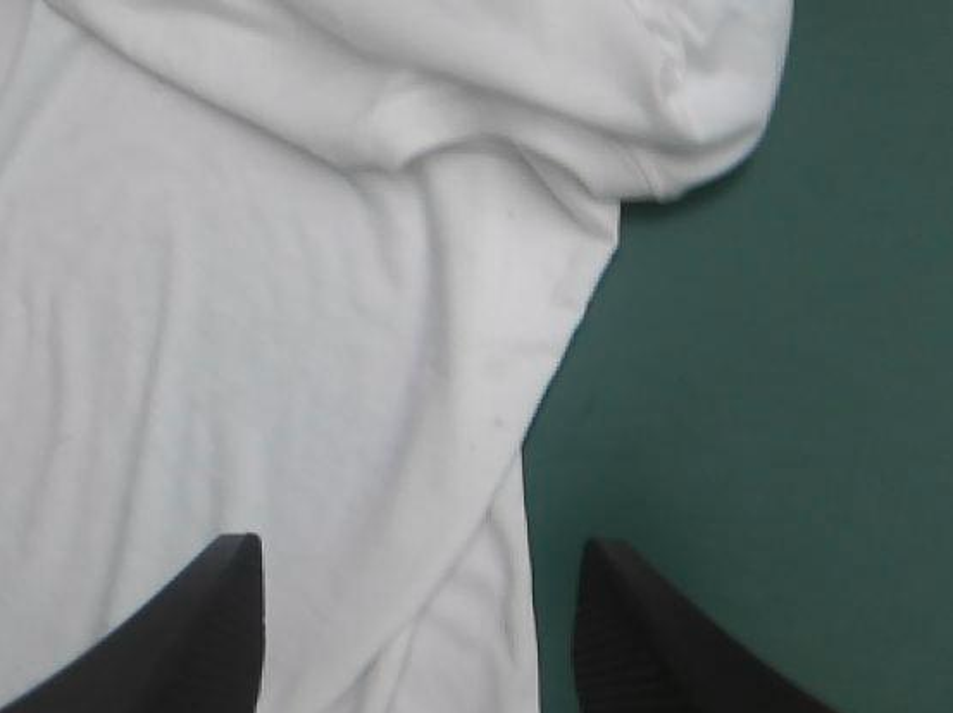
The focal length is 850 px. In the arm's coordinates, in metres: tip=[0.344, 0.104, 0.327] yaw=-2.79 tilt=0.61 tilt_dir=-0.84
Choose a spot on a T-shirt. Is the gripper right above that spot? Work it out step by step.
T-shirt: at (218, 266)
Where the gripper would land: (555, 568)
Offset right in the image ≈ -0.156 m
Offset up in the image ≈ 0.135 m
Image right, in the arm's axes = (cos(yaw), sin(yaw)) = (cos(-2.79), sin(-2.79)) = (-0.939, -0.344)
Image up, in the arm's axes = (-sin(yaw), cos(yaw)) = (0.344, -0.939)
Move = offset right · image right + offset up · image up = -0.156 · (-0.939, -0.344) + 0.135 · (0.344, -0.939) = (0.193, -0.073) m
Target = tip + move = (0.344, 0.104) + (0.193, -0.073) = (0.537, 0.031) m
Distance to move = √(0.193² + (-0.073)²) = 0.206 m
Lined up (within 0.02 m)? 0.206 ≥ 0.02, so no
